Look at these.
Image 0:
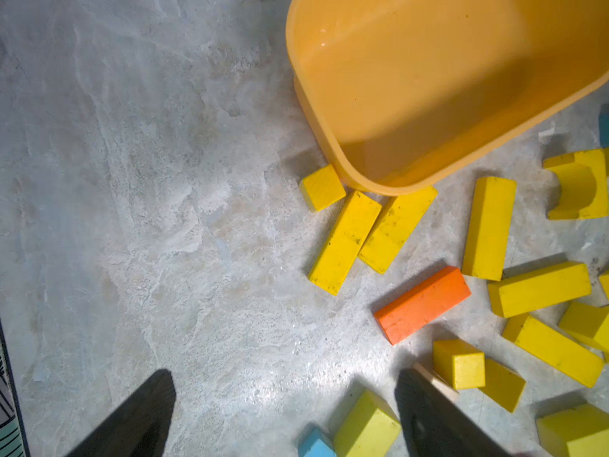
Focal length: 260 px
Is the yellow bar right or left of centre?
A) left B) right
B
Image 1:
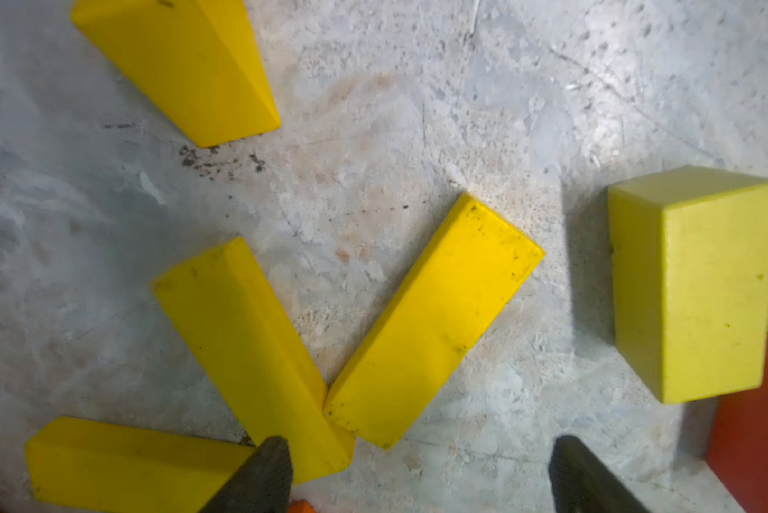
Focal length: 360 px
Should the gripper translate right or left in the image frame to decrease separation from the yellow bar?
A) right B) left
B
